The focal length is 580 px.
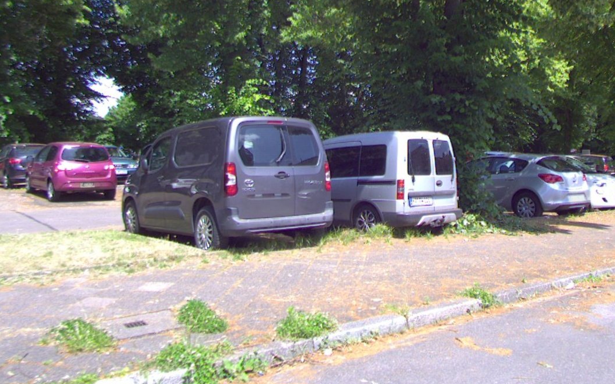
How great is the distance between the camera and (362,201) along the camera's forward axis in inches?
378

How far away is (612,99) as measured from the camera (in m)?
16.5

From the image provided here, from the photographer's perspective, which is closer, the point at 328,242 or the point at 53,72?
the point at 328,242

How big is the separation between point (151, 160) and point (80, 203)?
6.23 m

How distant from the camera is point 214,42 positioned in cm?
2092

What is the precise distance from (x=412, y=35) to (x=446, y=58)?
30.4 inches

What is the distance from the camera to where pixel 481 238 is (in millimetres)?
9126

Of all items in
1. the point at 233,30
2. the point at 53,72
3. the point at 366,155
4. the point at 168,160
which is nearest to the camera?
the point at 168,160

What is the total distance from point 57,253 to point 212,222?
6.01 ft

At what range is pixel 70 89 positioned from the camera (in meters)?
37.1

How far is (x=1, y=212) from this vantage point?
12570mm

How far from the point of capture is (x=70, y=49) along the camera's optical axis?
38819 mm

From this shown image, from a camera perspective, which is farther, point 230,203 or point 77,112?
point 77,112

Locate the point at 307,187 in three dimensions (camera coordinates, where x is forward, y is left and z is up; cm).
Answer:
(789, -1, 6)

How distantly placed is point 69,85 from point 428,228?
115 ft

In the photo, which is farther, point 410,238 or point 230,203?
point 410,238

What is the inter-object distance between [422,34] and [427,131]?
2198 mm

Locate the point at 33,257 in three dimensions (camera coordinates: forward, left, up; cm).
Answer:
(679, 309, -70)

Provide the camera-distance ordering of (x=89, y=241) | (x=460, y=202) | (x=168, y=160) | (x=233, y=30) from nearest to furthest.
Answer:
(x=89, y=241) → (x=168, y=160) → (x=460, y=202) → (x=233, y=30)

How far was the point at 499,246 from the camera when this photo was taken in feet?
27.7

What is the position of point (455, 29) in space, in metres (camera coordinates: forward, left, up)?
(10.74, -2.82, 2.98)

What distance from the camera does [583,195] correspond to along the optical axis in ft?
40.8

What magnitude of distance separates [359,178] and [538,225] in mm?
3727
